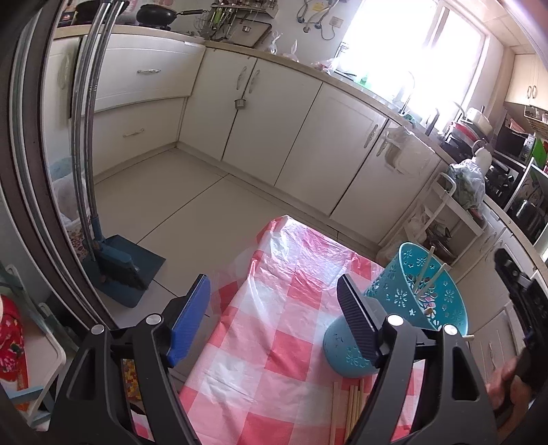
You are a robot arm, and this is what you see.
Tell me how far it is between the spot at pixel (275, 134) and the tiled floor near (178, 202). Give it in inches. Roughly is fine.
~24 inches
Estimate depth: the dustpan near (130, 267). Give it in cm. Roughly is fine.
~40 centimeters
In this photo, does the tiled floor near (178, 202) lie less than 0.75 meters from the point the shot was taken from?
No
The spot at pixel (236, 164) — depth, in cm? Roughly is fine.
~123 centimeters
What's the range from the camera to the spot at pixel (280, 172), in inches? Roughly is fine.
~46 inches
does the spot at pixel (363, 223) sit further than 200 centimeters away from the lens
No
